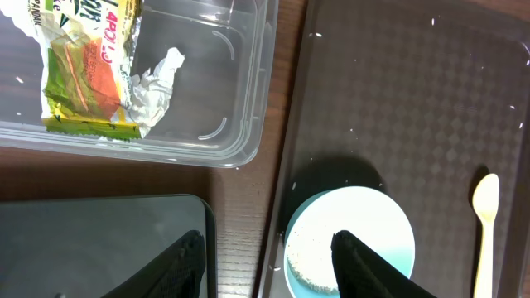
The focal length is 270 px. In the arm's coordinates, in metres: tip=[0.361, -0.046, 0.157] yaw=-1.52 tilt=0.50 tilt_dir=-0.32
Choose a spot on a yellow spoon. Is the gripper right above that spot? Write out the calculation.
Yellow spoon: at (486, 190)
Going straight down, the gripper lands at: (231, 186)
Error right in the picture ≈ 0.281 m
Error up in the picture ≈ -0.006 m
Picture right, in the arm's axes = (cos(yaw), sin(yaw)) = (cos(-1.52), sin(-1.52)) = (0.051, -0.999)
Picture up, in the arm's axes = (-sin(yaw), cos(yaw)) = (0.999, 0.051)
Move = error right × picture right + error up × picture up = 0.281 × (0.051, -0.999) + (-0.006) × (0.999, 0.051) = (0.008, -0.281) m
Target = tip + move = (0.361, -0.046) + (0.008, -0.281) = (0.369, -0.327) m
Distance to move = √(0.008² + (-0.281)²) = 0.281 m
Lined up (within 0.02 m)? 0.281 ≥ 0.02, so no
